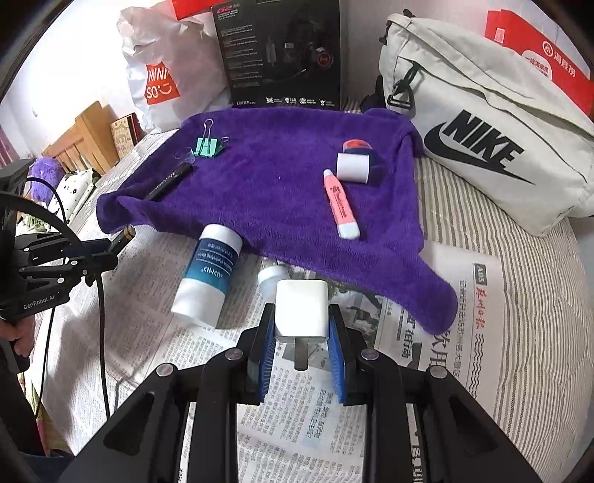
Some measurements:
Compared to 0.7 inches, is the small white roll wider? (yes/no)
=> yes
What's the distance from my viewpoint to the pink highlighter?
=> 7.5 inches
